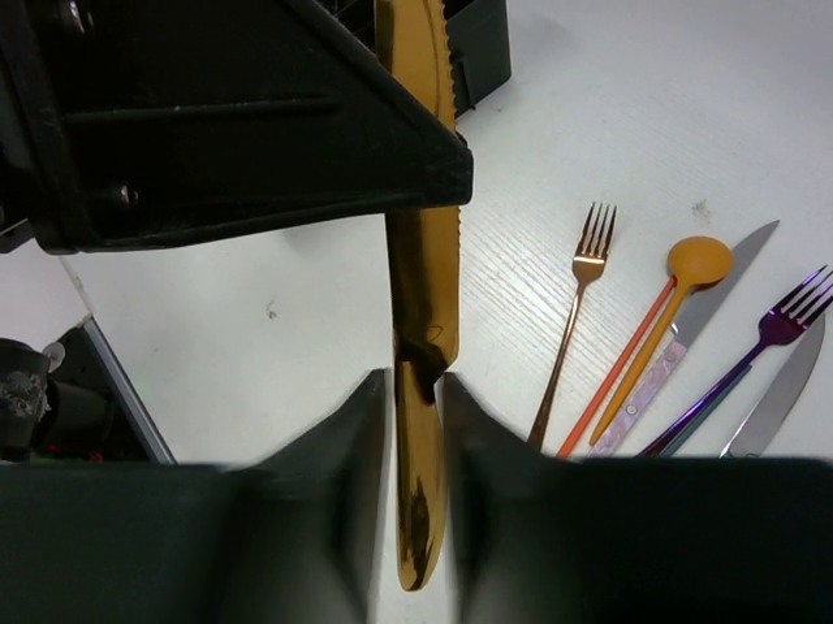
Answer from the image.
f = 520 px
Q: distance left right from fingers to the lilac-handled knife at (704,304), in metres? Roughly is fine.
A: 0.21 m right.
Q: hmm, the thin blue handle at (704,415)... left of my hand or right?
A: Right.
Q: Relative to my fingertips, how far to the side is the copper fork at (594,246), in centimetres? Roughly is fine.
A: 14 cm right.
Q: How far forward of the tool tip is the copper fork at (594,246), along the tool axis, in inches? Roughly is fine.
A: 8 in.
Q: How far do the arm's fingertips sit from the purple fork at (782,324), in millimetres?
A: 315 mm.
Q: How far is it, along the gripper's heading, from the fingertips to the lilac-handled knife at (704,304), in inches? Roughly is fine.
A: 6 in.
